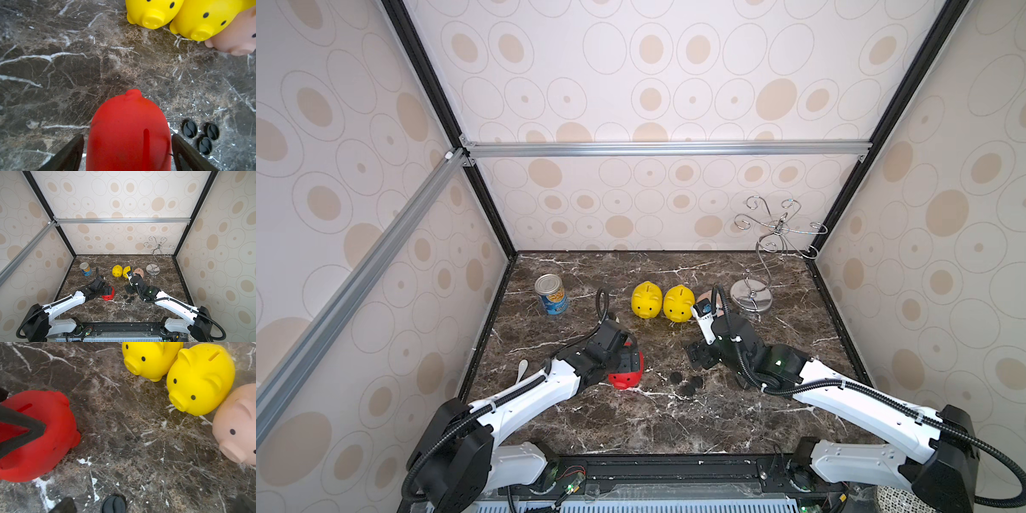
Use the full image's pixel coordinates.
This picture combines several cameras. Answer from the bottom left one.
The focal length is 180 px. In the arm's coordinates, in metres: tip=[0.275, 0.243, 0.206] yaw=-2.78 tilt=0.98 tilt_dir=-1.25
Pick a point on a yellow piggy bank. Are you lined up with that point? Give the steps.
Yellow piggy bank: pixel (152, 345)
Going straight down, the gripper lands at: (147, 511)
Offset right in the picture ≈ 0.002 m
Offset up in the picture ≈ 0.211 m
Picture right, in the arm's axes = (cos(yaw), sin(yaw)) = (cos(-2.78), sin(-2.78)) = (-0.935, -0.354)
Picture up, in the arm's axes = (-sin(yaw), cos(yaw)) = (0.354, -0.935)
Move = offset right · picture right + offset up · picture up = 0.002 · (-0.935, -0.354) + 0.211 · (0.354, -0.935) = (0.073, -0.198) m
New position = tip + move = (0.275, 0.243) + (0.073, -0.198) = (0.348, 0.045) m
Length of the move = √(0.073² + (-0.198)²) = 0.211 m
Lined up (within 0.02 m)? 0.211 ≥ 0.02, so no
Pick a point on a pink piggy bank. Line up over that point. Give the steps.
Pink piggy bank: pixel (254, 423)
Going straight down, the gripper lands at: (147, 511)
Offset right in the picture ≈ 0.132 m
Offset up in the picture ≈ 0.091 m
Picture right, in the arm's axes = (cos(yaw), sin(yaw)) = (cos(-2.78), sin(-2.78)) = (-0.935, -0.354)
Picture up, in the arm's axes = (-sin(yaw), cos(yaw)) = (0.354, -0.935)
Move = offset right · picture right + offset up · picture up = 0.132 · (-0.935, -0.354) + 0.091 · (0.354, -0.935) = (-0.091, -0.132) m
New position = tip + move = (0.275, 0.243) + (-0.091, -0.132) = (0.184, 0.111) m
Length of the move = √((-0.091)² + (-0.132)²) = 0.160 m
Lined up before moving (within 0.02 m)? 0.160 ≥ 0.02, so no
